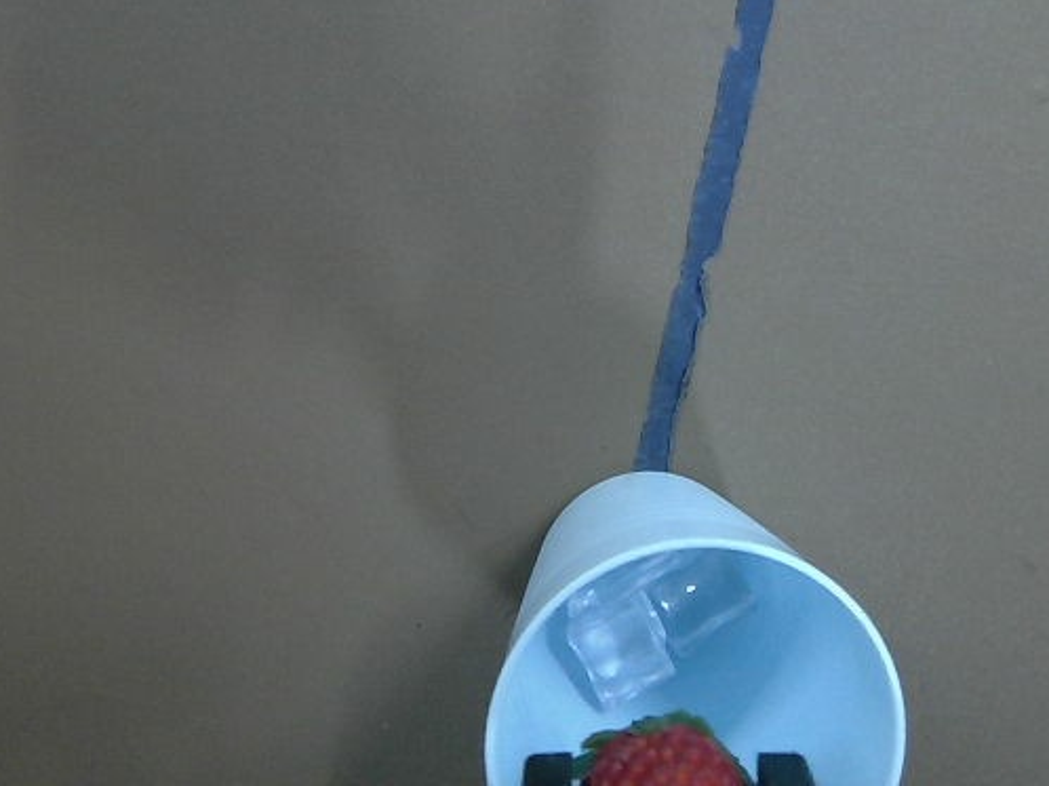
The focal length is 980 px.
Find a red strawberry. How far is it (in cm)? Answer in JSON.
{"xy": [673, 749], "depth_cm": 15.5}
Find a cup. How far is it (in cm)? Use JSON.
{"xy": [795, 675], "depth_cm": 22.3}
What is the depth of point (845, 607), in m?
0.186
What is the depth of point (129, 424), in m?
0.248
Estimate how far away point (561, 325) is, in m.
0.253
